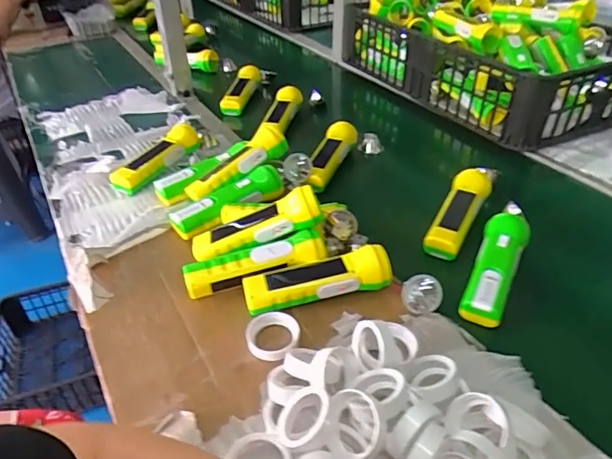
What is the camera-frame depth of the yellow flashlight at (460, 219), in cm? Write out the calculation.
Edges: (481, 167), (436, 257)
Actual span across the view ≈ 13.8 cm
Span in the image = √((481 − 436)² + (257 − 167)²) = 101 px
Focal length ≈ 470 px
Distance = focal length × actual span ÷ span in the image = 470 × 13.8 ÷ 101 = 64.2 cm
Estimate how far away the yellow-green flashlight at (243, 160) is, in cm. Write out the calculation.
Edges: (191, 200), (278, 128)
Actual span across the view ≈ 16.5 cm
Span in the image = √((278 − 191)² + (200 − 128)²) = 113 px
Distance = focal length × actual span ÷ span in the image = 470 × 16.5 ÷ 113 = 68.6 cm
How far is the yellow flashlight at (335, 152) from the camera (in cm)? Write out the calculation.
Edges: (350, 122), (307, 183)
Actual span across the view ≈ 12.3 cm
Span in the image = √((350 − 307)² + (183 − 122)²) = 75 px
Distance = focal length × actual span ÷ span in the image = 470 × 12.3 ÷ 75 = 77.1 cm
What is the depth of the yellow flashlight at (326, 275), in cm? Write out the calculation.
Edges: (244, 299), (390, 263)
Actual span across the view ≈ 17.1 cm
Span in the image = √((390 − 244)² + (299 − 263)²) = 150 px
Distance = focal length × actual span ÷ span in the image = 470 × 17.1 ÷ 150 = 53.6 cm
